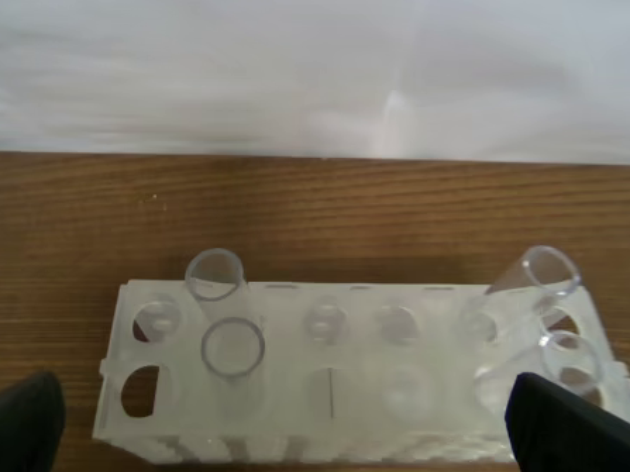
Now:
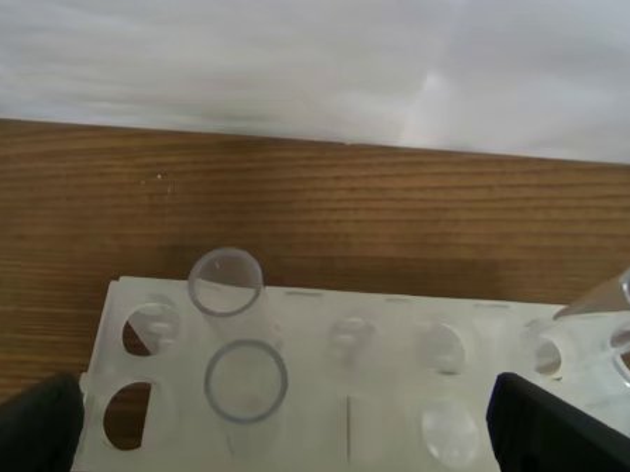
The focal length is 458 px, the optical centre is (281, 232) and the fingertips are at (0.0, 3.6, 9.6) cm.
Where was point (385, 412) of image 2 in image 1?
[353, 378]
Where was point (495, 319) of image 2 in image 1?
[441, 299]
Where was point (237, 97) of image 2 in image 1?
[222, 123]
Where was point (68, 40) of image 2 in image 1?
[67, 79]
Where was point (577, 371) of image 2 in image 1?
[508, 336]
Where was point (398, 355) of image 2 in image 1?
[363, 332]
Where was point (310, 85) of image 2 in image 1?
[287, 108]
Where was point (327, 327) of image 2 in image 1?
[303, 314]
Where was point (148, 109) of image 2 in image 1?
[143, 136]
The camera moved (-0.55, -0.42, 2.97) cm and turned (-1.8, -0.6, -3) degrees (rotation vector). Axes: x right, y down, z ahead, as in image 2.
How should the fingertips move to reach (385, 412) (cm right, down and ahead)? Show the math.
In image 1: (353, 378)
Lens distortion: small
With the camera's turn undone = (353, 378) rotated by (1.8, 0.6, 3) degrees = (350, 366)
Disparity in y = 366 - 412 = -46 px
Pixels from centre = 366 - 232 = 134 px
Depth = (focal length * move down - pixels from centre * move ahead) / disparity = (458 * (-0.42) - 134 * 2.97) / (-46) = (-192.36 - 397.98) / (-46) = -590.34 / (-46) = 12.8 cm
Right of the camera = (x - centre x) * depth / focal length = (385 - 281) * 12.8 / 458 = 2.9 cm
Down from the camera = (y - centre y) * depth / focal length = (412 - 232) * 12.8 / 458 = 5.0 cm
From the fingertips = (right, down, depth) - fingertips = (2.9, 5.0, 12.8) - (0.0, 3.6, 9.6) = (2.9, 1.4, 3.2) cm
If I closed now, would that point be between the fingertips? no
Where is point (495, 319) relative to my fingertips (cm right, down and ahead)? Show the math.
In image 1: (441, 299)
Lens distortion: small
With the camera's turn undone = (441, 299) rotated by (1.8, 0.6, 3) degrees = (442, 293)
Disparity in x = 442 - 495 = -53 px
Pixels from centre = 442 - 281 = 161 px
Depth = (focal length * move right - pixels from centre * move ahead) / disparity = (458 * (-0.55) - 161 * 2.97) / (-53) = (-251.9 - 478.17) / (-53) = -730.07 / (-53) = 13.8 cm
Right of the camera = (x - centre x) * depth / focal length = (495 - 281) * 13.8 / 458 = 6.4 cm
Down from the camera = (y - centre y) * depth / focal length = (319 - 232) * 13.8 / 458 = 2.6 cm
From the fingertips = (right, down, depth) - fingertips = (6.4, 2.6, 13.8) - (0.0, 3.6, 9.6) = (6.4, -1.0, 4.2) cm
If I closed now, would that point be between the fingertips? no
